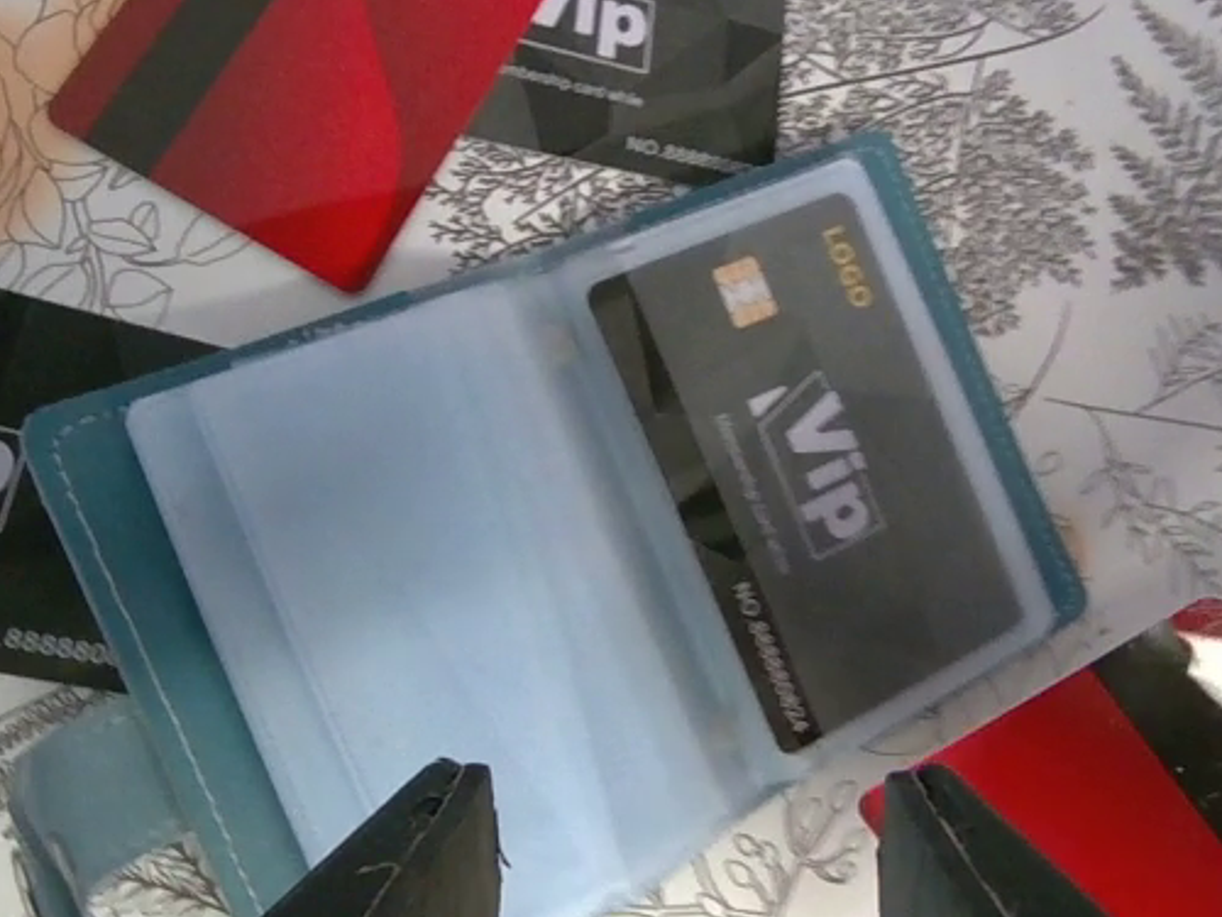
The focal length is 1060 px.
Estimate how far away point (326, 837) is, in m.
0.146
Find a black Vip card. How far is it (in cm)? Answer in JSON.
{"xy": [766, 358], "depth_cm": 18.2}
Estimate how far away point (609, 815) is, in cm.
16.0
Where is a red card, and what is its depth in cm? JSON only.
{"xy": [284, 74], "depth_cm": 17.3}
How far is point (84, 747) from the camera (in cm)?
14.8
